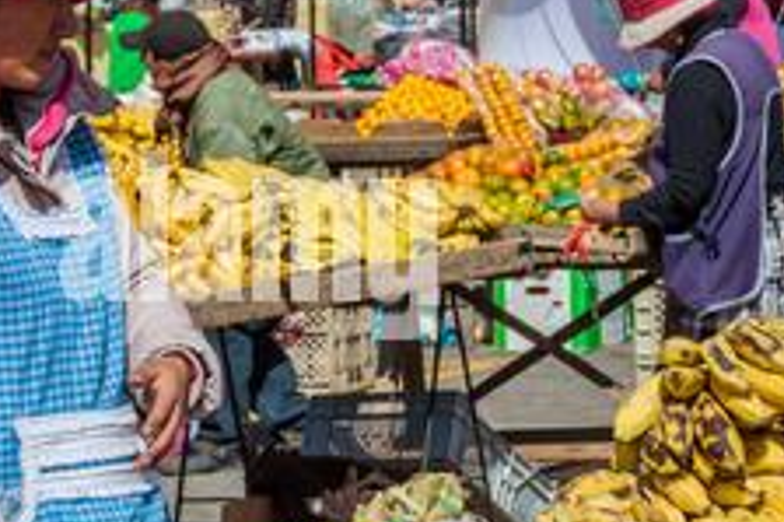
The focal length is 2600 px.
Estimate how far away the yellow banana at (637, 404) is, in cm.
580.1
